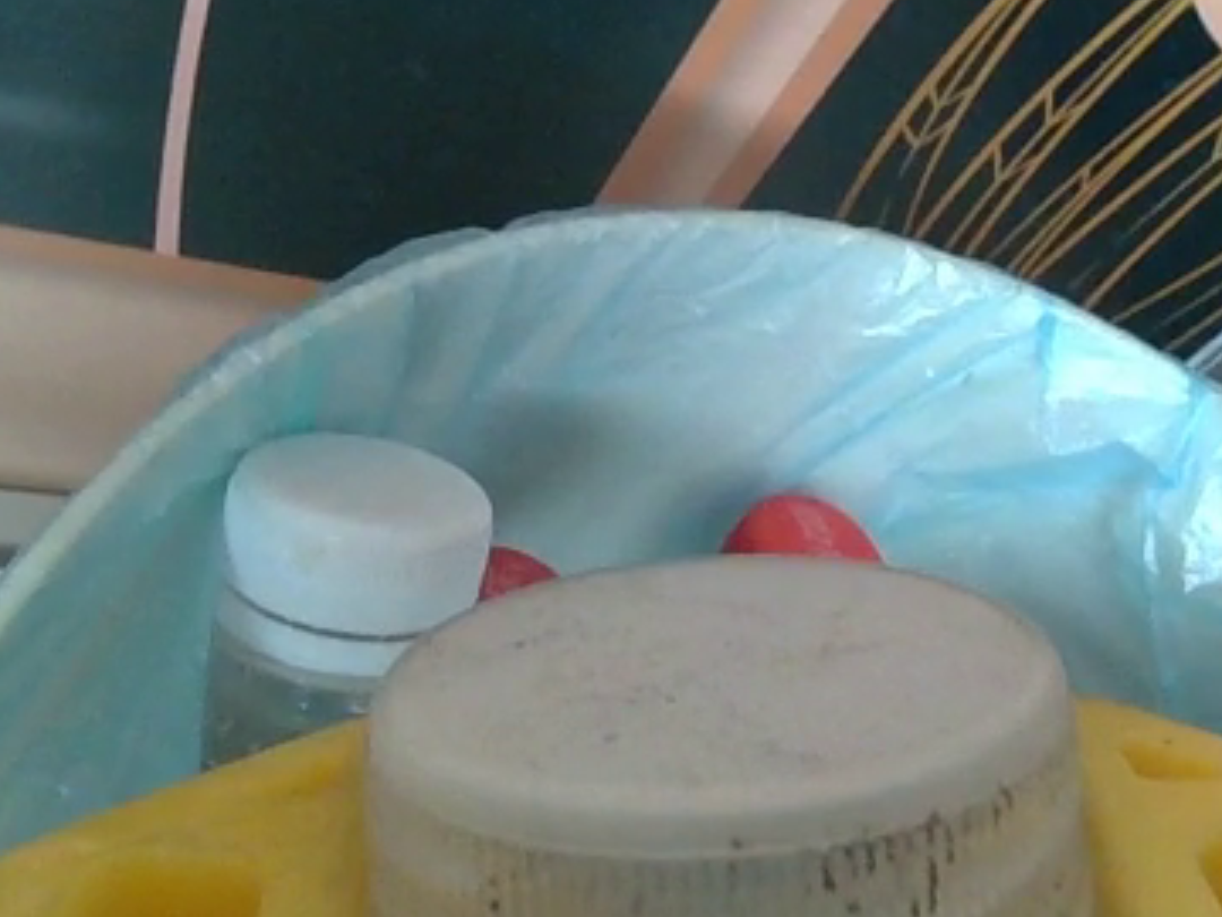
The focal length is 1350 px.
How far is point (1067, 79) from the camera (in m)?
0.379
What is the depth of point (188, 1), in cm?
31.3
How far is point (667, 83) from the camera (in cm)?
35.7
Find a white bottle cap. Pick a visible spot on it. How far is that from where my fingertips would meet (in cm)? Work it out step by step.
Where the fingertips would meet: at (724, 781), depth ≈ 9.3 cm
White bottle cap: at (721, 816), depth ≈ 6.2 cm
Forward = object depth − fingertip depth = 6.2 − 9.3 = -3.1 cm
Right of the fingertips ≈ -0.1 cm
Down from the fingertips ≈ -1.0 cm
Distance = √(forward² + right² + down²) = √((-3.1)² + (-0.1)² + (-1.0)²) = 3.3 cm
